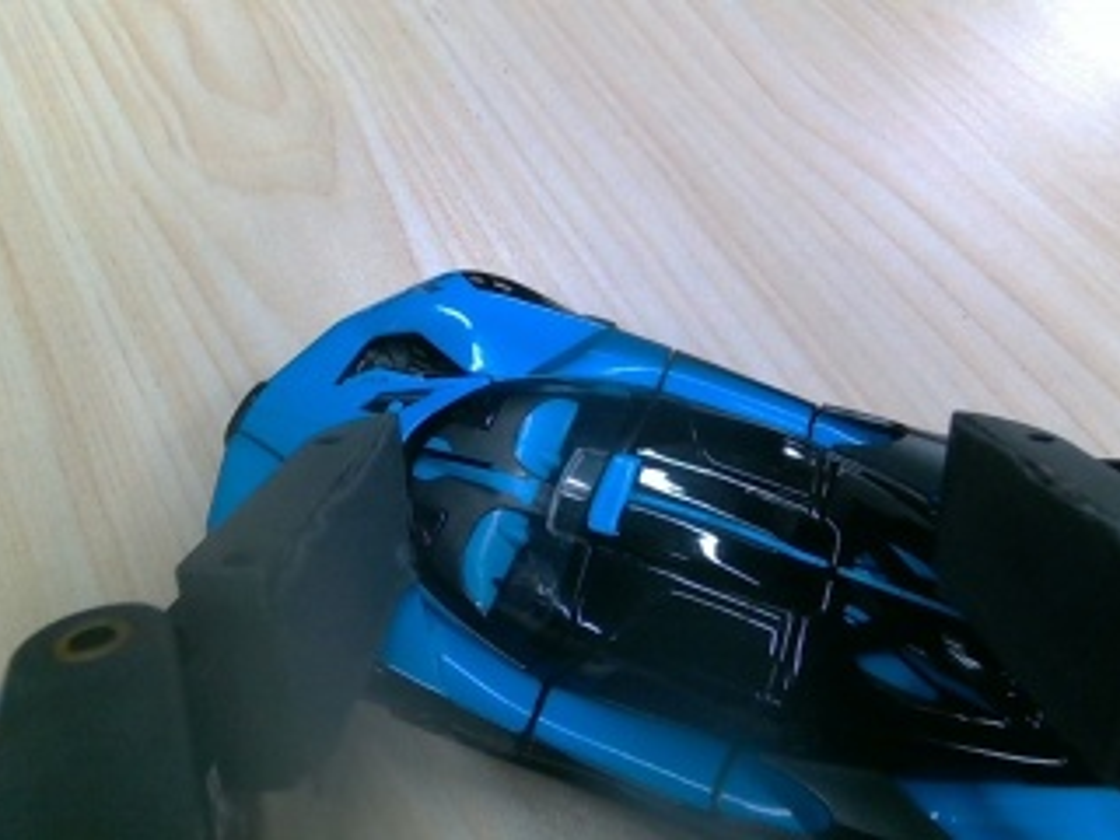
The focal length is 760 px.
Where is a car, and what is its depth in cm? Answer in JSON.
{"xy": [673, 624], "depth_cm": 9.7}
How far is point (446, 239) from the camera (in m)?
0.16
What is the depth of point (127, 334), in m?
0.14
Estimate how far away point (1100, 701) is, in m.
0.07
